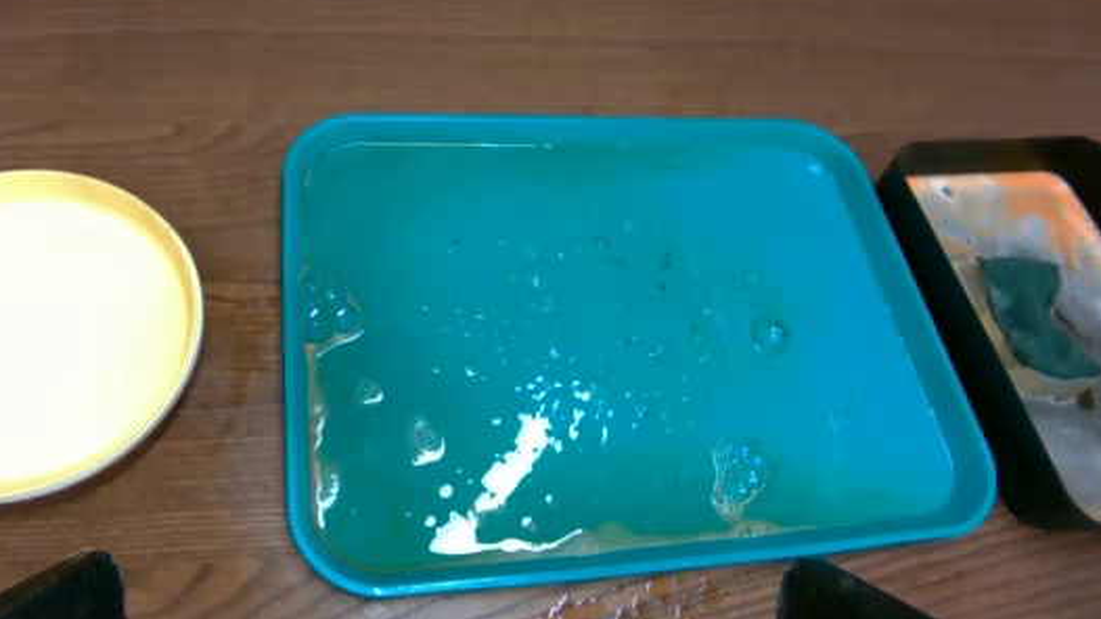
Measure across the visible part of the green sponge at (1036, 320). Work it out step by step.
True size ~ 8.5 cm
Edges: (1011, 256), (1058, 376)
Size in pixels = sqrt((1058 - 1011)**2 + (376 - 256)**2) = 129 px
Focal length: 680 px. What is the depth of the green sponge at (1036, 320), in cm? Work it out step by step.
Distance from the camera = focal length * true size / size in pixels = 680 * 8.5 / 129 = 44.8 cm
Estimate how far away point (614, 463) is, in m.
0.384
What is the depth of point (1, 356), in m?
0.361
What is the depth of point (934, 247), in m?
0.441
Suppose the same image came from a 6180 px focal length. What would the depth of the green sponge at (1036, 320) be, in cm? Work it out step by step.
Distance from the camera = focal length * true size / size in pixels = 6180 * 8.5 / 129 = 407.2 cm
